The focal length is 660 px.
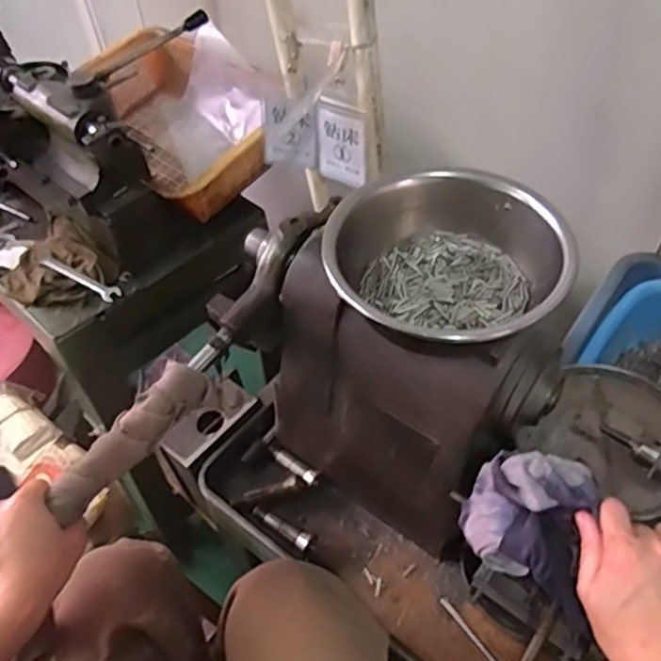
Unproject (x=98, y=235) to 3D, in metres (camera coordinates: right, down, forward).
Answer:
(-0.330, -0.134, 0.934)

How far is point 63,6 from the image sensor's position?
6.311 ft

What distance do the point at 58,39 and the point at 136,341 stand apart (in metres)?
1.36

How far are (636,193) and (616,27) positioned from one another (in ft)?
0.73

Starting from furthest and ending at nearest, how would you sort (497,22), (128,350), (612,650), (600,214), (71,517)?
1. (128,350)
2. (600,214)
3. (497,22)
4. (71,517)
5. (612,650)

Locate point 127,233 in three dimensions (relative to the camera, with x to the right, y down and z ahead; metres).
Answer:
(-0.284, -0.136, 0.921)

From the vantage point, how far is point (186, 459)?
29.03 inches

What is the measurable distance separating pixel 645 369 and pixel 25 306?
30.89 inches

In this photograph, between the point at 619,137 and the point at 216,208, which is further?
the point at 216,208

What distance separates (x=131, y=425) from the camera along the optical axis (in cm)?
53.4

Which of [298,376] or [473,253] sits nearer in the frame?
[473,253]

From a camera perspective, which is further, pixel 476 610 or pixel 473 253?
pixel 476 610

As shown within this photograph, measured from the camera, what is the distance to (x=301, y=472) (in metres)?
0.74

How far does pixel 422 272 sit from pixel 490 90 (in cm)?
44.4

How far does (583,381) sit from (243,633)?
1.208 ft

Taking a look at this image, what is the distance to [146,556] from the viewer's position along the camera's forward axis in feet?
1.97

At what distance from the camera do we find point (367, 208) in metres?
0.53

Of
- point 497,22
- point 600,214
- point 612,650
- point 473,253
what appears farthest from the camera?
point 600,214

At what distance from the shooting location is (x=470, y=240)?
1.864ft

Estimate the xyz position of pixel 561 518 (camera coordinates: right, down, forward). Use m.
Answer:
(0.162, 0.132, 0.461)

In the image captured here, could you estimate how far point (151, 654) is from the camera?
0.49 m

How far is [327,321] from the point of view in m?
0.58
